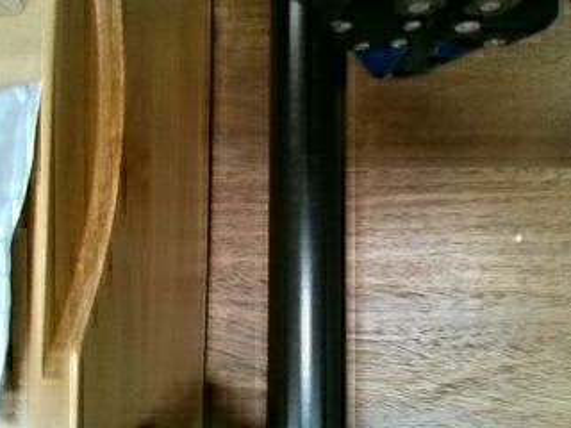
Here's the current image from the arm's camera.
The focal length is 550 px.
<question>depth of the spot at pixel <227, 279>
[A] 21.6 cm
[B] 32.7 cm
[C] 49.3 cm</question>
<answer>[A]</answer>
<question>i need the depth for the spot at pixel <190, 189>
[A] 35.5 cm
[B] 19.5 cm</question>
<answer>[B]</answer>
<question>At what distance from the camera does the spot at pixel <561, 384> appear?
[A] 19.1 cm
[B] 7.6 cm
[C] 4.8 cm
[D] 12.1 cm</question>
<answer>[A]</answer>
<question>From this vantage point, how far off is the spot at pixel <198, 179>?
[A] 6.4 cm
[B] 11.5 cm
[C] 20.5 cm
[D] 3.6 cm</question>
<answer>[C]</answer>
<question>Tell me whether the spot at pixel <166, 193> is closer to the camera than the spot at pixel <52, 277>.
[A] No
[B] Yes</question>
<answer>[A]</answer>
